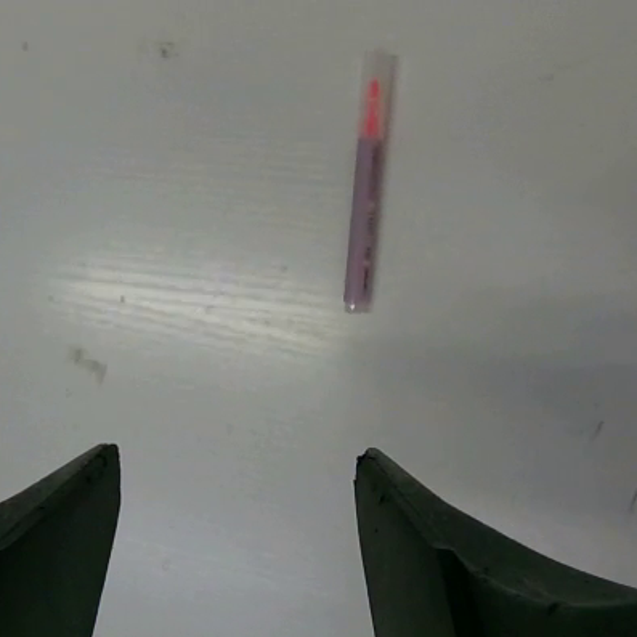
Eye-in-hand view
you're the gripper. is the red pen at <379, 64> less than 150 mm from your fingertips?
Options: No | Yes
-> No
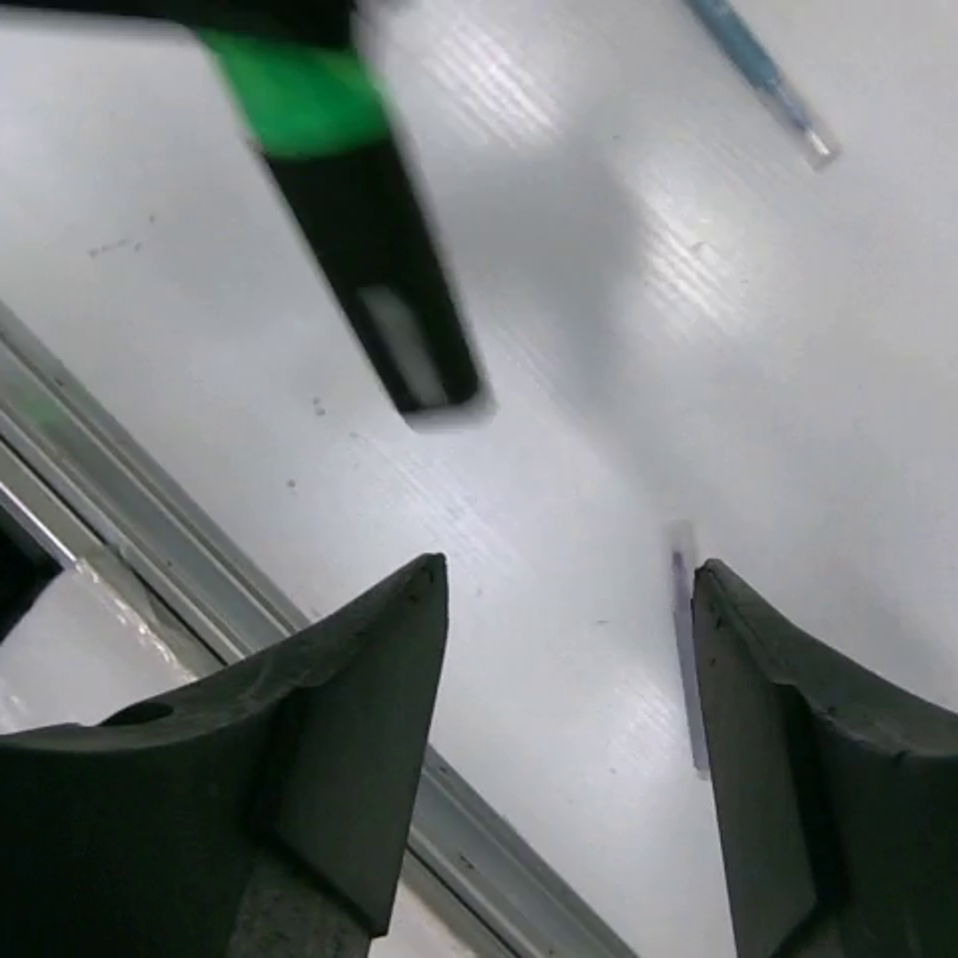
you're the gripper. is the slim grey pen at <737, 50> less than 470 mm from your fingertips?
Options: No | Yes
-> Yes
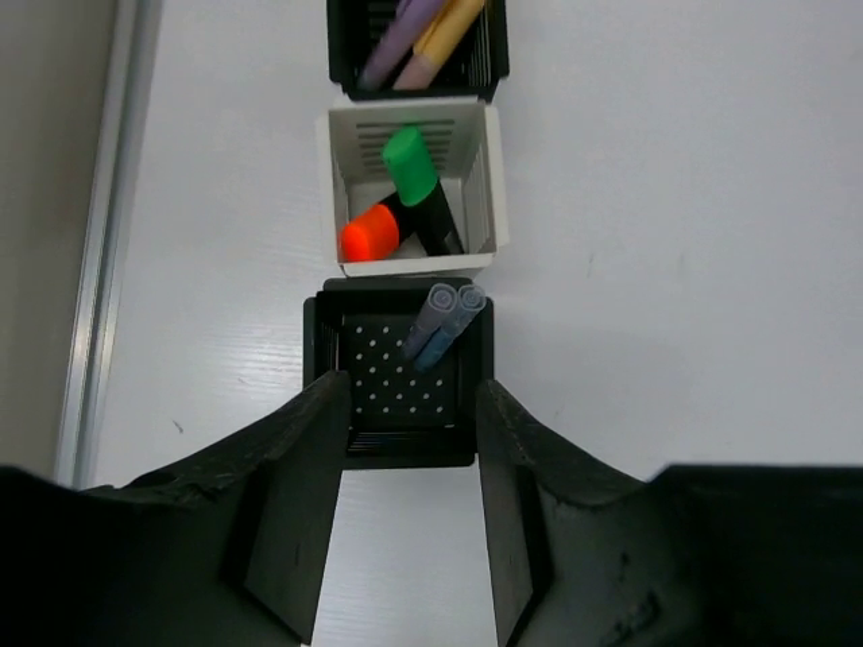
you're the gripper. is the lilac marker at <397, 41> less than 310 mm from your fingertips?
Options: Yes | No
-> Yes
